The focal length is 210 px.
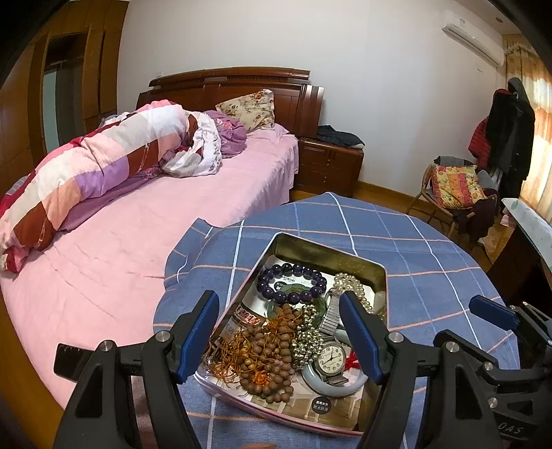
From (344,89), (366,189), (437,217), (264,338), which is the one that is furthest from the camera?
(366,189)

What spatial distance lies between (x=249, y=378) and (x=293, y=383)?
0.043m

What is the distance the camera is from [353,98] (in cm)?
156.4

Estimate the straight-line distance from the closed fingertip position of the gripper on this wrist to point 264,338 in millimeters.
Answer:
67

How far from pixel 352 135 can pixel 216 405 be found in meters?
2.023

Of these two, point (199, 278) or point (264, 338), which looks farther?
point (199, 278)

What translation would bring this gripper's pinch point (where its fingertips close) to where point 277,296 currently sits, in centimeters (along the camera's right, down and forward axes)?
(-0.1, 2.5, 8.3)

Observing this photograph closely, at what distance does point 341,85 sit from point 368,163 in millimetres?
828

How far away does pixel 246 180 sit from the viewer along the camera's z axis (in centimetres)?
85.5

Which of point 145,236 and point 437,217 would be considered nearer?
point 145,236

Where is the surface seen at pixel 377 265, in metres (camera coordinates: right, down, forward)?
(0.124, 0.033, 0.245)

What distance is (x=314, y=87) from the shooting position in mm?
1450

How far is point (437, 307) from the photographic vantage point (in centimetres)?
24.7

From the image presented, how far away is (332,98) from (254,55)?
34.02 inches

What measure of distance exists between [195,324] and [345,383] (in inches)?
6.66

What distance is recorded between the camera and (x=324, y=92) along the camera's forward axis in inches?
62.41

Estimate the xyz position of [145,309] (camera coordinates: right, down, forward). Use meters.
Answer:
(-0.263, 0.142, 0.346)

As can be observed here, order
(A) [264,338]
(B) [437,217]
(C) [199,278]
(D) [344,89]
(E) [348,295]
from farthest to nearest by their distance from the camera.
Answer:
(D) [344,89], (B) [437,217], (C) [199,278], (A) [264,338], (E) [348,295]

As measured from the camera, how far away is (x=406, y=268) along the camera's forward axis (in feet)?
1.007

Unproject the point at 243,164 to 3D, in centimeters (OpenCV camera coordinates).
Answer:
(-17.4, -36.6, 100.3)

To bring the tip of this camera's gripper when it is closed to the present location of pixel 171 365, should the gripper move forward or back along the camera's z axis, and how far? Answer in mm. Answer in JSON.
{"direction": "back", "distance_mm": 71}

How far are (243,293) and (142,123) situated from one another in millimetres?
823

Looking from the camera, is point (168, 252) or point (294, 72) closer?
point (168, 252)

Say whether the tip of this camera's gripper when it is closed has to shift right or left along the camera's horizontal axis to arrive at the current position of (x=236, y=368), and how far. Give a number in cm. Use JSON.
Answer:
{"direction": "left", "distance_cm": 3.5}

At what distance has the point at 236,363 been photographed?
154mm

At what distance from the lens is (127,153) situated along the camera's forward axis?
599 mm

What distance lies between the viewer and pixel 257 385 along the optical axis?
0.144 meters
